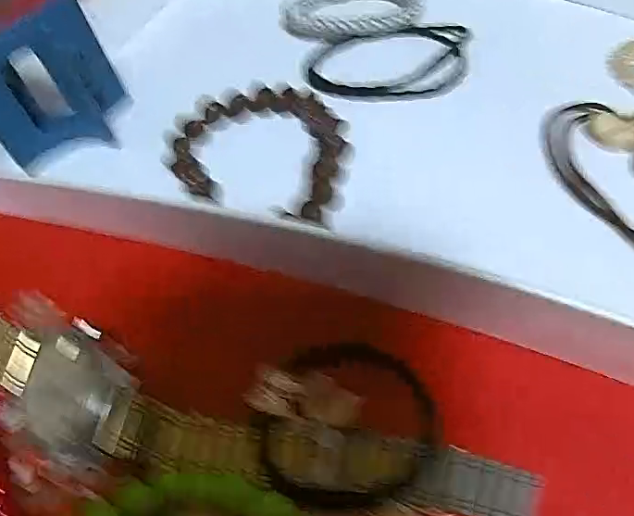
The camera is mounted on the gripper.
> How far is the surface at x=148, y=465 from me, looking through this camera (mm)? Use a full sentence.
The distance from the camera to the surface at x=148, y=465 is 136 millimetres.
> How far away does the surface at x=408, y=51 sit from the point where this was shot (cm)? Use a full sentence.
The surface at x=408, y=51 appears at a camera distance of 22.5 centimetres.
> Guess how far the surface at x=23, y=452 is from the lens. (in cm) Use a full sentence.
Along the camera's viewing axis, the surface at x=23, y=452 is 14.7 centimetres out.
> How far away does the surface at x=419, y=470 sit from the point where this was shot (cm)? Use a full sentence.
The surface at x=419, y=470 sits 12.7 centimetres from the camera.
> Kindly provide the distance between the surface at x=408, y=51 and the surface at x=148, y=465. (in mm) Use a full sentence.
Taking depth into account, the surface at x=408, y=51 and the surface at x=148, y=465 are 184 millimetres apart.
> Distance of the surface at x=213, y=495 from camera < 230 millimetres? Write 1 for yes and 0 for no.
1
